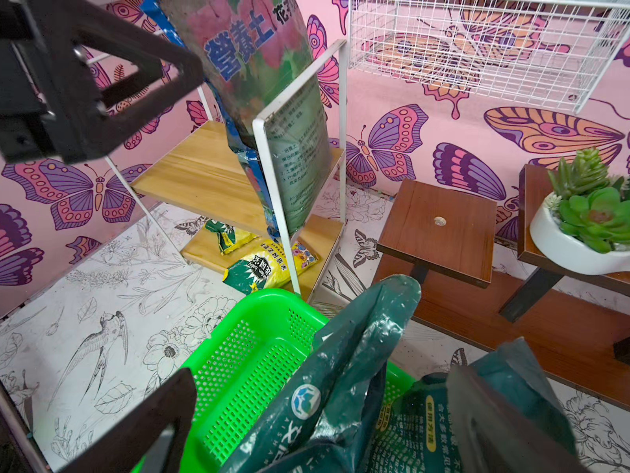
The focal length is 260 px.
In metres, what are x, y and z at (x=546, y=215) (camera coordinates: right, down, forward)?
(0.225, -0.019, 0.250)

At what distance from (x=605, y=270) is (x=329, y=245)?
38.7 cm

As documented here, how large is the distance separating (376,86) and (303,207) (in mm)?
366

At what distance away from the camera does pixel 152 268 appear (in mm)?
585

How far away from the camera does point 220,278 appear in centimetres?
55.8

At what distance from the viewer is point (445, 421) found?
0.177 meters

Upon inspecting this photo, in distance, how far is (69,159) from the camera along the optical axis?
4.84 inches

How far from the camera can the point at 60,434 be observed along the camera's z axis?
414 mm

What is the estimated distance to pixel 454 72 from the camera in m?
0.447

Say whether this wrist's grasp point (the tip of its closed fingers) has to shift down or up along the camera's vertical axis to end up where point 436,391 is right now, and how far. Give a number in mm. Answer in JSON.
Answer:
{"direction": "down", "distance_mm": 56}

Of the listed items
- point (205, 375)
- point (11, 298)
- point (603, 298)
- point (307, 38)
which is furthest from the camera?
point (11, 298)

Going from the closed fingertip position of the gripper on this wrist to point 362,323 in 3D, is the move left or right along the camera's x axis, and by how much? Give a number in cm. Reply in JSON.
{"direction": "right", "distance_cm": 2.8}

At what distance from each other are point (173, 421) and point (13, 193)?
70.9 cm

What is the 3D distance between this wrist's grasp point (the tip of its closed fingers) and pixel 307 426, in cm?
8.5

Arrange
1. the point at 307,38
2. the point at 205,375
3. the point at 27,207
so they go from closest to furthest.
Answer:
1. the point at 307,38
2. the point at 205,375
3. the point at 27,207

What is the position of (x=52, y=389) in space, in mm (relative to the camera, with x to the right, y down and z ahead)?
(-430, 234, 453)

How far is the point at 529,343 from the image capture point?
42.7cm

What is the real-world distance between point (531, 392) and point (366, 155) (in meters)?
0.588

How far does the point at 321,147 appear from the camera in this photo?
0.331 m

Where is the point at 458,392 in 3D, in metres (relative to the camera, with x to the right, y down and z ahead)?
(0.052, 0.052, 0.094)

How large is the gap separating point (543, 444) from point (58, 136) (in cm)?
19.3

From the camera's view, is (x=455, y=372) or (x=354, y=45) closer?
(x=455, y=372)

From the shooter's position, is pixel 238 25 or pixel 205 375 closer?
pixel 238 25

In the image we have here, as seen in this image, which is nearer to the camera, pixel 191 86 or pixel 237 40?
pixel 191 86

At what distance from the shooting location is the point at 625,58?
335mm

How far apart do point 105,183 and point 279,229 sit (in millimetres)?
579

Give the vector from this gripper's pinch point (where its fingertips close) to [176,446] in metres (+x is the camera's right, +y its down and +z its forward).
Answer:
(-0.047, 0.013, -0.009)
